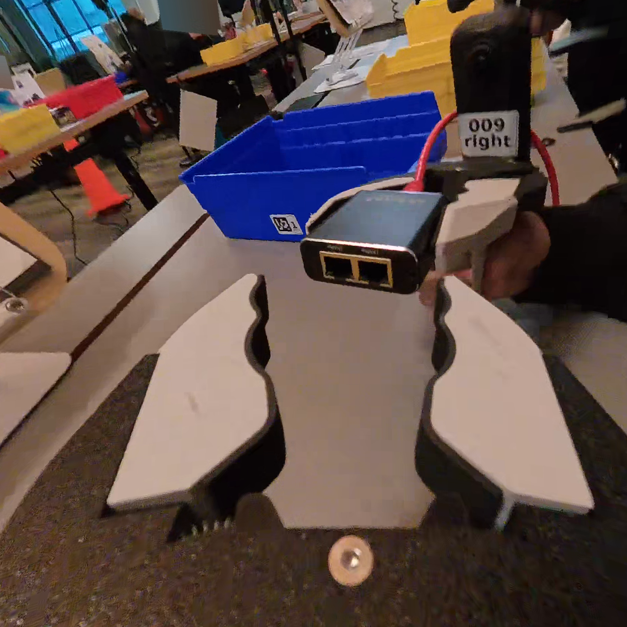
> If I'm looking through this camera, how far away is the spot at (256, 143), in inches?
Estimated at 23.3in.
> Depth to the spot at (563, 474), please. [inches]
Looks like 2.3in.
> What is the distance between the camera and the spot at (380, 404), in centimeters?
27.3cm, roughly.
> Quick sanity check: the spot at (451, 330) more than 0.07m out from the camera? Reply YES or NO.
YES
